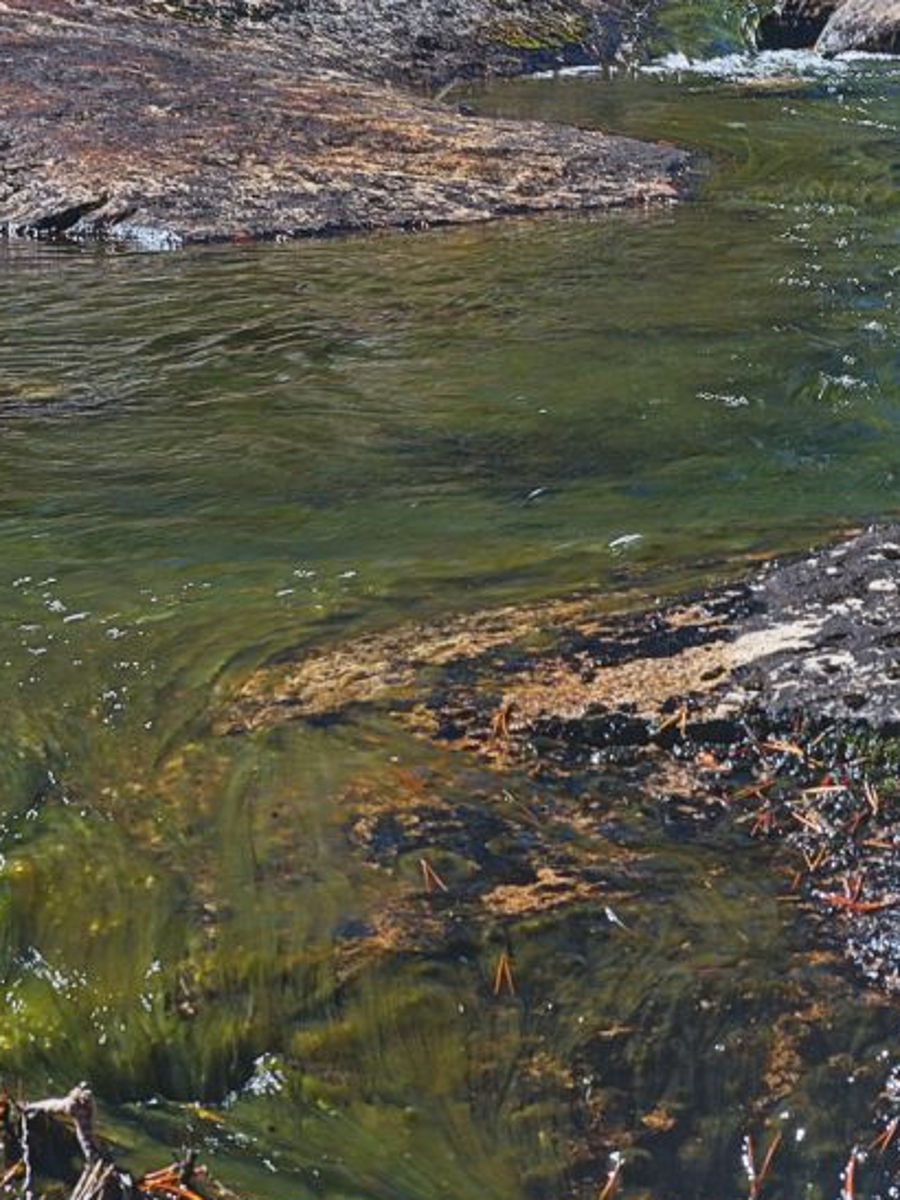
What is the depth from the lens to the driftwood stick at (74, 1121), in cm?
316.0
